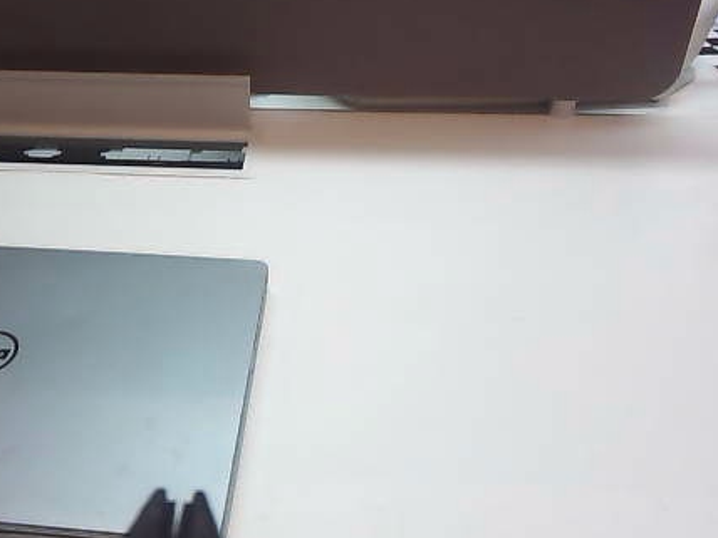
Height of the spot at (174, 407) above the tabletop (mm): 20
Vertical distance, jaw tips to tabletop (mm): 246
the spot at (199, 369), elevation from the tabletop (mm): 21
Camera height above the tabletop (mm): 328
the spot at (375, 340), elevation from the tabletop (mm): 0
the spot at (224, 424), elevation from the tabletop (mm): 21
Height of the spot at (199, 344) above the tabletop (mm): 21
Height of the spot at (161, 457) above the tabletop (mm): 20
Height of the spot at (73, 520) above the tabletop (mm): 20
